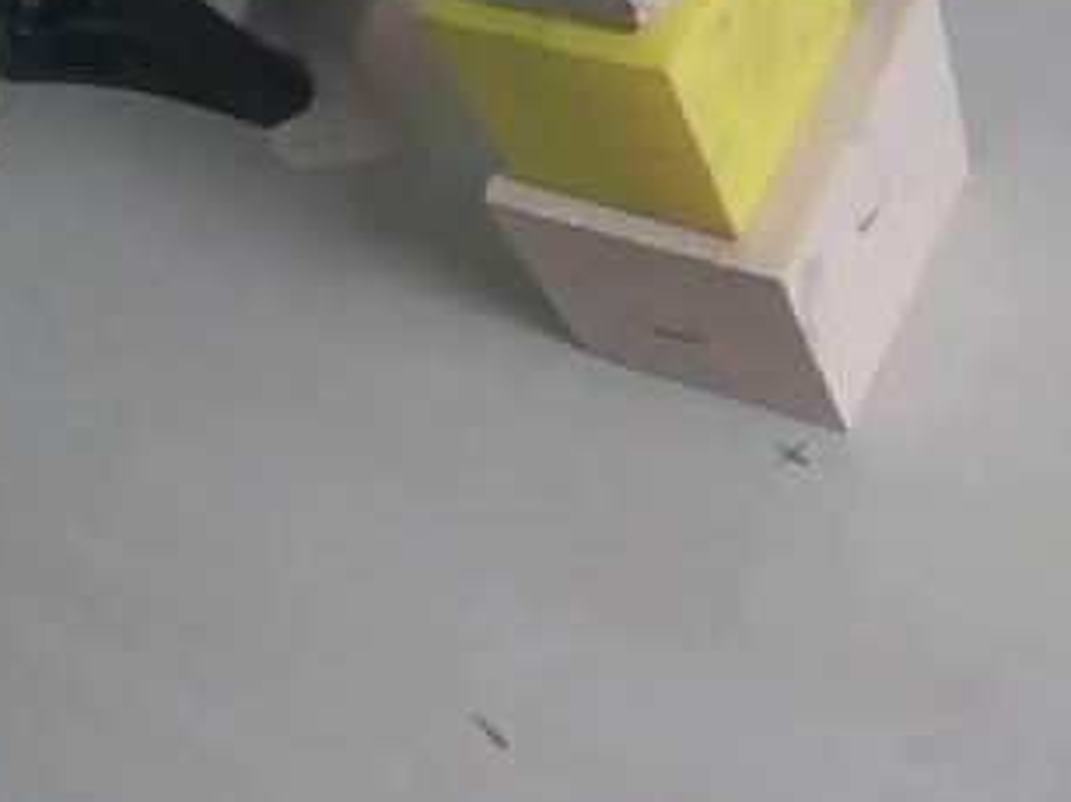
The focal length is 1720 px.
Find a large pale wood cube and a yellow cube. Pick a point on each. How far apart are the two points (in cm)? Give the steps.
Large pale wood cube: at (775, 320), depth ≈ 39.6 cm
Yellow cube: at (666, 120), depth ≈ 34.2 cm
Difference in the image plane ≈ 4.1 cm
Depth difference = 39.6 − 34.2 = 5.4 cm
Distance = √(difference in the image plane² + depth difference²) = √(4.1² + 5.4²) = 6.8 cm
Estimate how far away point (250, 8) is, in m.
0.54
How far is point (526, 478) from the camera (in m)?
0.47
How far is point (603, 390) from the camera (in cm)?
47.3
